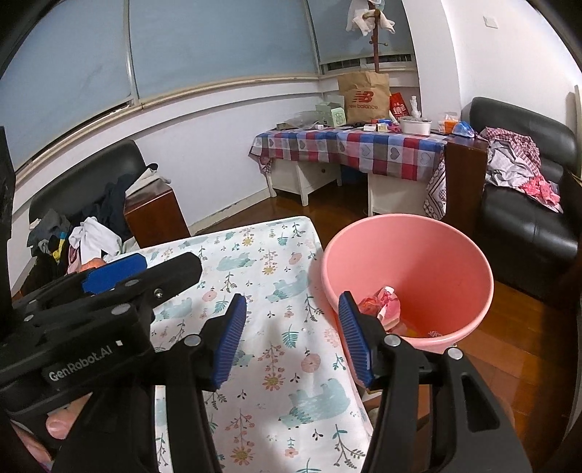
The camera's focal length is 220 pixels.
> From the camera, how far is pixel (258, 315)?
10.5 inches.
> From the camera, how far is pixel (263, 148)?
60.7 inches.
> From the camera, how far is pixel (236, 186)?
63.8 inches.
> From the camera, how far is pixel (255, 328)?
9.8 inches.
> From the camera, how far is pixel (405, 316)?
14.6 inches.
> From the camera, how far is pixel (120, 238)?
25.1 inches.
